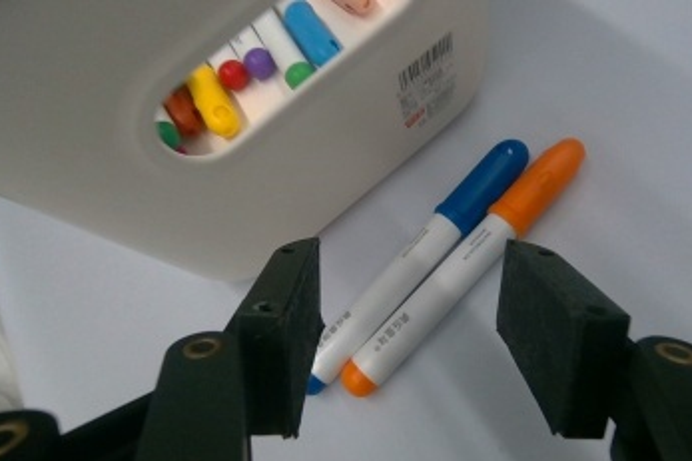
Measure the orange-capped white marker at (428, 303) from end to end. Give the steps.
True size ≈ 13.4 cm
Endpoints: (347, 389), (579, 144)
Size in the image = sqrt((579 - 347)^2 + (389 - 144)^2) = 337 px
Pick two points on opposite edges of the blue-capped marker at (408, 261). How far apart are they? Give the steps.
True size ≈ 1.4 cm
Endpoints: (399, 253), (424, 276)
Size in the image = sqrt((424 - 399)^2 + (276 - 253)^2) = 34 px
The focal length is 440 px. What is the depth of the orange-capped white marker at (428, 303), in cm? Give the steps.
Depth = focal length * true size / size in the image = 440 * 13.4 / 337 = 17.5 cm
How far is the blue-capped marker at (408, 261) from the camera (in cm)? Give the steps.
Depth = focal length * true size / size in the image = 440 * 1.4 / 34 = 18.1 cm
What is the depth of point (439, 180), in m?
0.198
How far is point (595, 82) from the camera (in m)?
0.197
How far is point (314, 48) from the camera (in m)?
0.220
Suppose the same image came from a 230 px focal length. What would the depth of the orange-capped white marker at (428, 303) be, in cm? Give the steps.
Depth = focal length * true size / size in the image = 230 * 13.4 / 337 = 9.1 cm
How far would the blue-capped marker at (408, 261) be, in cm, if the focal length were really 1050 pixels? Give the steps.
Depth = focal length * true size / size in the image = 1050 * 1.4 / 34 = 43.2 cm
